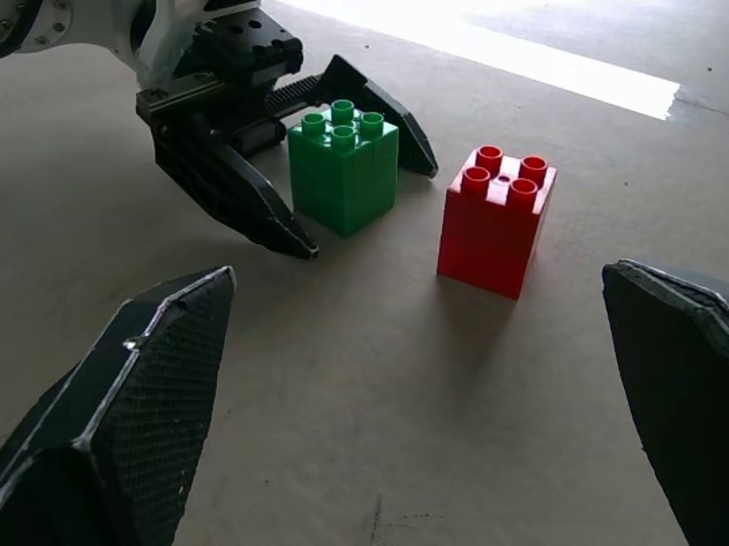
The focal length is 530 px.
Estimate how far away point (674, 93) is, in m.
0.309
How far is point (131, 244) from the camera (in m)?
0.212
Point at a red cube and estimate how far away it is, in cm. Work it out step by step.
Pixel: (497, 198)
Edges: (470, 283), (510, 157)
Span in pixels = √((510 - 470)² + (283 - 157)²) = 132 px
Physical span ≈ 4.8 cm
Distance = focal length · physical span / span in pixels = 530 · 4.8 / 132 = 19.3 cm
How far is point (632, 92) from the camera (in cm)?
31.1
